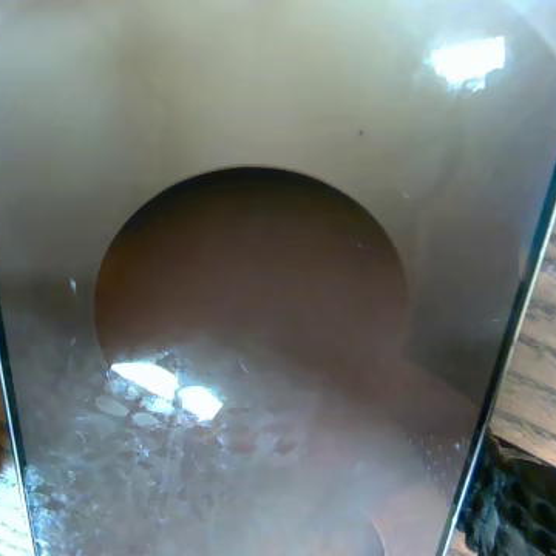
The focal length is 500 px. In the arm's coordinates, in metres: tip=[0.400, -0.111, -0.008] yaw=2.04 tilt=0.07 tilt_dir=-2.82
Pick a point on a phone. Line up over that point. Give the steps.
Phone: pixel (266, 170)
Going straight down, the gripper lands at: (220, 456)
Offset right in the image ~ 0.007 m
Offset up in the image ~ 0.054 m
Image right, in the arm's axes = (cos(yaw), sin(yaw)) = (cos(2.04), sin(2.04)) = (-0.452, 0.892)
Image up, in the arm's axes = (-sin(yaw), cos(yaw)) = (-0.892, -0.452)
Move = offset right * image right + offset up * image up = 0.007 * (-0.452, 0.892) + 0.054 * (-0.892, -0.452) = (-0.051, -0.018) m
Target = tip + move = (0.400, -0.111) + (-0.051, -0.018) = (0.349, -0.129) m
Distance to move = sqrt((-0.051)**2 + (-0.018)**2) = 0.054 m
Lined up to begin with (within 0.02 m)? 0.054 >= 0.02, so no
